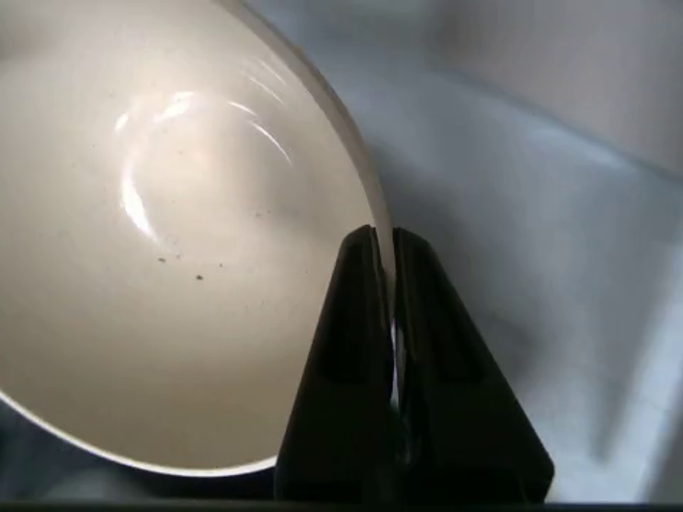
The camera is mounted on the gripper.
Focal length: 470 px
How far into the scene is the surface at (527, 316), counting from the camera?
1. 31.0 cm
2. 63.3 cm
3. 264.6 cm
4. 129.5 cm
2
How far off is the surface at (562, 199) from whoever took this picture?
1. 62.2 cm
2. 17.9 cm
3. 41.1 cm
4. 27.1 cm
1
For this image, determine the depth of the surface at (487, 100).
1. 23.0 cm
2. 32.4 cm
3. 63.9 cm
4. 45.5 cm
3
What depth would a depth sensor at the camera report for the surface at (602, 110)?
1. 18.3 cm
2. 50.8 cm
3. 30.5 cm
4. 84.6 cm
2
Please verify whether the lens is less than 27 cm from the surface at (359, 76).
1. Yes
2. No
2
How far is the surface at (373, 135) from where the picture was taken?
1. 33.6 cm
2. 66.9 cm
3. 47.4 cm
2
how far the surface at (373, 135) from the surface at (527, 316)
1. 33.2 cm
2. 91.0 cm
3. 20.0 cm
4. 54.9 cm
1
